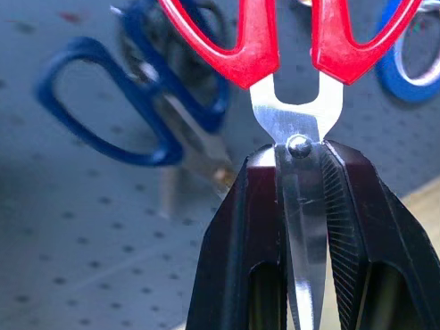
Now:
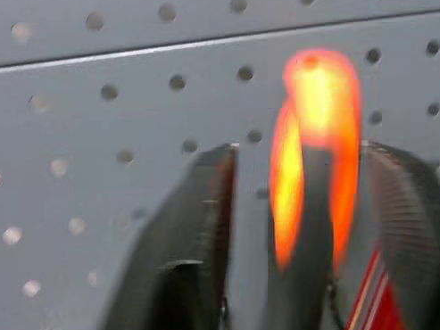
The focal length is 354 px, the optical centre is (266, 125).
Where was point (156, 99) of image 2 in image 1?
out of view
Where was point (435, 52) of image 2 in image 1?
out of view
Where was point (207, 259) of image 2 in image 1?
on the gripper
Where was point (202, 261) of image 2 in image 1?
on the gripper
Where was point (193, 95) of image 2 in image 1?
out of view
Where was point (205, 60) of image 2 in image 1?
out of view
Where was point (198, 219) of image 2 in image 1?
on the gripper
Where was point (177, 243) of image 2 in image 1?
on the gripper
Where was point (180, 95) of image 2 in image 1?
out of view
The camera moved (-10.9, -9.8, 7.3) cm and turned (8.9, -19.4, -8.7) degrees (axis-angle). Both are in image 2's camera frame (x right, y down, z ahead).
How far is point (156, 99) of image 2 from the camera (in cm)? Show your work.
Match in image 1: out of view, so can't triangulate
Depth by eye ≈ 13.1 cm
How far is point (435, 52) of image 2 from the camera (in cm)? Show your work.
Match in image 1: out of view, so can't triangulate
Depth by eye ≈ 14.3 cm
